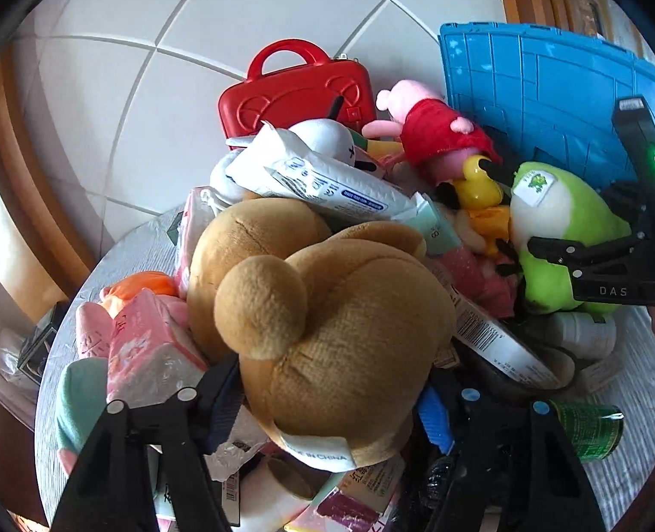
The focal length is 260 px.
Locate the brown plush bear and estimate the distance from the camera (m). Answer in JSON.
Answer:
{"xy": [340, 327], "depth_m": 0.082}

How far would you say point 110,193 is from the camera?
533 mm

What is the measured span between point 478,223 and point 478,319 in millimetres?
100

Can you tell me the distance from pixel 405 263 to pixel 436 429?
6.1cm

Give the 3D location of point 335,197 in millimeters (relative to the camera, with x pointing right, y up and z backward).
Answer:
(5, 42, -158)

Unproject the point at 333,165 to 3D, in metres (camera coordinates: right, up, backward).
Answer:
(0.004, 0.059, -0.148)

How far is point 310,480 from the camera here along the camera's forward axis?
0.424 feet

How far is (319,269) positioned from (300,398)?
0.146ft

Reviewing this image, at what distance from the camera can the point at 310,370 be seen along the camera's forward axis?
0.077 m

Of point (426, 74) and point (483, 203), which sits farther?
point (426, 74)

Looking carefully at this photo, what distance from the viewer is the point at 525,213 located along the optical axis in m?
0.163

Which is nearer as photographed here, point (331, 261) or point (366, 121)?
point (331, 261)

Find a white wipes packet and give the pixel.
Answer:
(327,185)

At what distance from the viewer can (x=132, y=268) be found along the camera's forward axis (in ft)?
1.479

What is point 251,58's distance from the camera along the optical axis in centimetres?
46.1

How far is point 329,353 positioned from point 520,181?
0.203 meters

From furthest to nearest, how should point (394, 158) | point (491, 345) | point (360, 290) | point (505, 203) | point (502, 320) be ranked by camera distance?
1. point (394, 158)
2. point (505, 203)
3. point (502, 320)
4. point (491, 345)
5. point (360, 290)

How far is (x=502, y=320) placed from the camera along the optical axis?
0.583 feet

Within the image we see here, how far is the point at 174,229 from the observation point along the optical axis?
44.7cm
